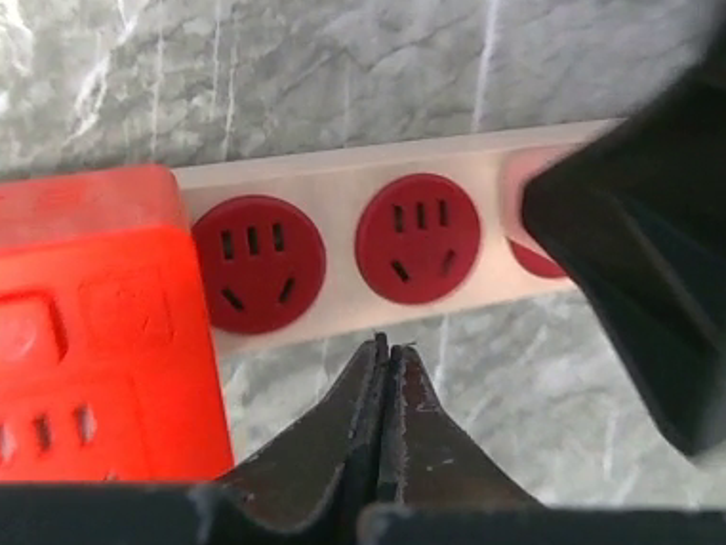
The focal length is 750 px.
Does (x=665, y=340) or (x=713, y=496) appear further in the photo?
(x=713, y=496)

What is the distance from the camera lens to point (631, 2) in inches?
9.25

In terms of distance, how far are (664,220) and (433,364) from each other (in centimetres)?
12.9

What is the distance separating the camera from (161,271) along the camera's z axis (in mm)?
126

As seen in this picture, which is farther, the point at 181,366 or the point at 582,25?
the point at 582,25

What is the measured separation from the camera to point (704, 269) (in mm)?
122

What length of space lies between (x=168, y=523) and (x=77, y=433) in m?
0.103

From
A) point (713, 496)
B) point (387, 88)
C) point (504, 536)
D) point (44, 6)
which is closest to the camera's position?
point (504, 536)

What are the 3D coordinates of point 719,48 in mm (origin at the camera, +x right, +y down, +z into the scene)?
(50, -32, 101)

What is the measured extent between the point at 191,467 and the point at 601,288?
0.289ft

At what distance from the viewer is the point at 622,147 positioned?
5.37 inches

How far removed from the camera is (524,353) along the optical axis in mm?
259

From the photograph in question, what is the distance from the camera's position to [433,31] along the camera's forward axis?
0.220 meters

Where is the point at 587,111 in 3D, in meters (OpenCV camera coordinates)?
(0.074, -0.053, 0.241)

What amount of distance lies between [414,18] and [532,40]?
0.130 ft

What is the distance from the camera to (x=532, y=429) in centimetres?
26.9

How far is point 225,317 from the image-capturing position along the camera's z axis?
0.193 meters

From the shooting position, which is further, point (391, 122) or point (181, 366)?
point (391, 122)

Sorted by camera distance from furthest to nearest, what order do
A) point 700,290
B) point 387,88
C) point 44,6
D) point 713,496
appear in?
point 713,496, point 387,88, point 44,6, point 700,290

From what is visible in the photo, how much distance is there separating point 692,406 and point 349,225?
0.334 ft

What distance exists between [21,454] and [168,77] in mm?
112

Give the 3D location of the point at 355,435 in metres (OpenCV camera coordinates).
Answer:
(-0.001, 0.021, 0.097)

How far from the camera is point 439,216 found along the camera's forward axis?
0.202m
